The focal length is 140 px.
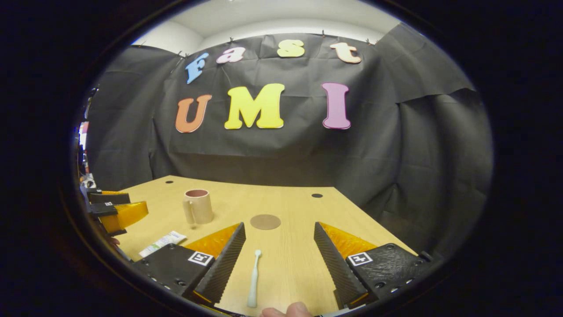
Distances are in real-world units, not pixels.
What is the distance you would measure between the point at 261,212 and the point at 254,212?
0.023 metres

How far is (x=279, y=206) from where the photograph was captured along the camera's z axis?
0.508 metres

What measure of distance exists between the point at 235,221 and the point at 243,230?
0.969 feet

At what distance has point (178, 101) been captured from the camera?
31.62 inches

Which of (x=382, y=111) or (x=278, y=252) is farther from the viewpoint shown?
(x=382, y=111)

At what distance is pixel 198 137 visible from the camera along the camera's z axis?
765mm

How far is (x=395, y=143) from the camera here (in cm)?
60.6

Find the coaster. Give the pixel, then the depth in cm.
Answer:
(265, 221), 39.4 cm

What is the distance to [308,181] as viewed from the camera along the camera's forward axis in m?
0.752

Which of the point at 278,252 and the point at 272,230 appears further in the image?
the point at 272,230

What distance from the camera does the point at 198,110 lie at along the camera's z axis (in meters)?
0.779

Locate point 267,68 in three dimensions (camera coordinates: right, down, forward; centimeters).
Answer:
(-10.1, -70.1, 73.2)

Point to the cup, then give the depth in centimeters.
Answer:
(198, 205), 31.7 centimeters

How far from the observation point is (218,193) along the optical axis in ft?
1.959

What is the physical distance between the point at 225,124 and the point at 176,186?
0.500 m

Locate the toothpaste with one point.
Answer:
(162,243)

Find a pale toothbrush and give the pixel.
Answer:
(254,278)

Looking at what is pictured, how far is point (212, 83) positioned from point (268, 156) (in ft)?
2.468

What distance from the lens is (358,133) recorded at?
66.1cm

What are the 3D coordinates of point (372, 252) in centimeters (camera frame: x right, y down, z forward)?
(6.3, 7.1, 6.3)
